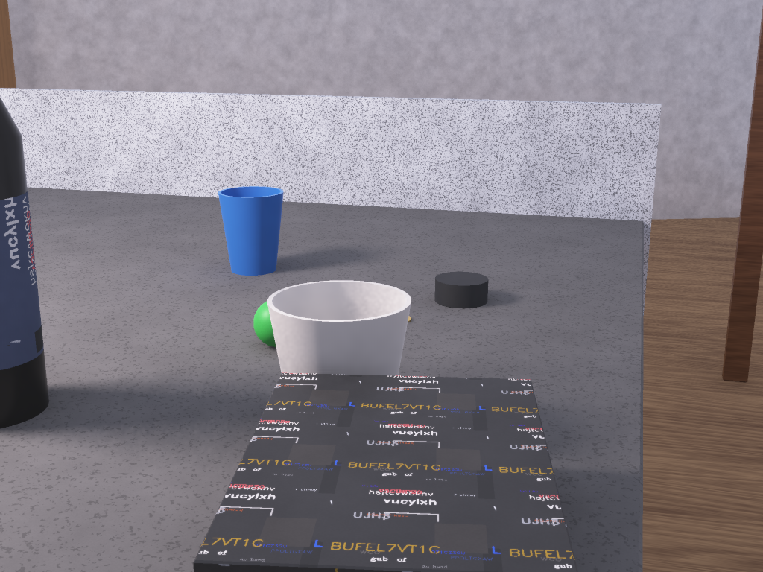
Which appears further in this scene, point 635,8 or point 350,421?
point 635,8

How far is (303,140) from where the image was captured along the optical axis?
135.4cm

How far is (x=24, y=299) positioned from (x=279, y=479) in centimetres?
27.4

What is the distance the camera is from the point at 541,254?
3.519 ft

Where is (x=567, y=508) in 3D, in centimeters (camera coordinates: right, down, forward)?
(10.2, 12.2, 51.0)

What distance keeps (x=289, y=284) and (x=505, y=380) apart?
1.450 ft

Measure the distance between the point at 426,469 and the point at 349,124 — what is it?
0.95 meters

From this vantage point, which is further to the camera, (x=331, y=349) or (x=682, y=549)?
(x=682, y=549)

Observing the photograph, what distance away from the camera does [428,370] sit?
71.3cm

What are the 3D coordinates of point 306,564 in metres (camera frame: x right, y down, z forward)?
(-0.029, 0.107, 0.356)

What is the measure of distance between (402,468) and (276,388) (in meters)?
0.12

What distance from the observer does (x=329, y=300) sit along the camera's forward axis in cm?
63.3

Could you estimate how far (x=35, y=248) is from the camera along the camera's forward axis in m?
1.09

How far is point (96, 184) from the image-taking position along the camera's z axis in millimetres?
1464

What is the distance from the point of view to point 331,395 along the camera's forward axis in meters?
0.52

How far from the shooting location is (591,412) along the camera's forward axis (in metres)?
0.64

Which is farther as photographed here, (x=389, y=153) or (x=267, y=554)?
(x=389, y=153)
